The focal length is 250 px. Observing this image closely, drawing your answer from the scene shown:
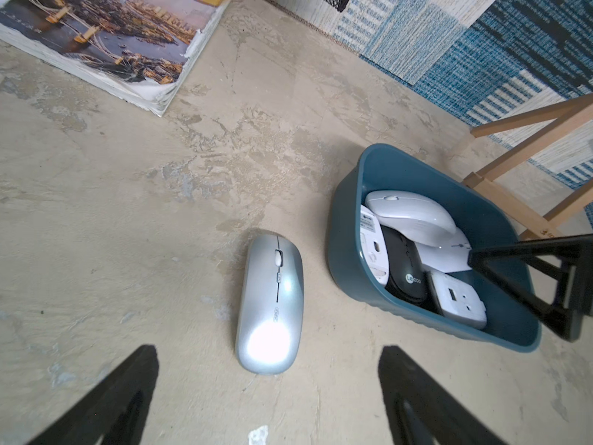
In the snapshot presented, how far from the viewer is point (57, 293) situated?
15.8 centimetres

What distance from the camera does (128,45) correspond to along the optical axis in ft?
0.753

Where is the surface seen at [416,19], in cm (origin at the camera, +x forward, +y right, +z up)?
(42.2, 19.3, 31.2)

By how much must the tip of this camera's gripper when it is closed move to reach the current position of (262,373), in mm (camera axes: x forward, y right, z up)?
(98, -17, -61)

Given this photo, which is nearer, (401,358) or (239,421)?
(401,358)

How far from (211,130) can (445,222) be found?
282 mm

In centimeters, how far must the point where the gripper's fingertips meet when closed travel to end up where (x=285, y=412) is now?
14.2

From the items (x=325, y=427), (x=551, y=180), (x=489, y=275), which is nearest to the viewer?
(x=325, y=427)

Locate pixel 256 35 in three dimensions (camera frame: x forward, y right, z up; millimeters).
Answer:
(343, -58, 249)

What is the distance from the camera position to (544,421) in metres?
0.334

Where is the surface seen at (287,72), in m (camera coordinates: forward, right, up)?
(0.346, -0.015, 0.198)

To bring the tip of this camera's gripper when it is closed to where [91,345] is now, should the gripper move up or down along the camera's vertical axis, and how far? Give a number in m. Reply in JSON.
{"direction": "down", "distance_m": 0.031}

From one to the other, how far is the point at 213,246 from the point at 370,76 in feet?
1.292

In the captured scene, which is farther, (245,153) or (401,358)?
(245,153)

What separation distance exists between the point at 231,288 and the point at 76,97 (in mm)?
215

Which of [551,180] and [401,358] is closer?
[401,358]

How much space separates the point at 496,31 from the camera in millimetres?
434

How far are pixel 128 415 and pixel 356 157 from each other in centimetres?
33.5

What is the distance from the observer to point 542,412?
0.338 metres

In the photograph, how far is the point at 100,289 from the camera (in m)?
0.170

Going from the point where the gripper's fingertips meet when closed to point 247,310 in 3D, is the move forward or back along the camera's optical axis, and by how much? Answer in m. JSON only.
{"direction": "forward", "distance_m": 0.098}

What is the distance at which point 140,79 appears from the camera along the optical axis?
0.220 metres

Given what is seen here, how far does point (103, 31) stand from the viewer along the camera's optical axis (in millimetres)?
223

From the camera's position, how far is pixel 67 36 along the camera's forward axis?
20.5 centimetres

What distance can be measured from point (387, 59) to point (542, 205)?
411mm

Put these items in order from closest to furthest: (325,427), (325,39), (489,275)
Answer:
(325,427) → (489,275) → (325,39)

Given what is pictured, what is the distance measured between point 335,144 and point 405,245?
14.7 centimetres
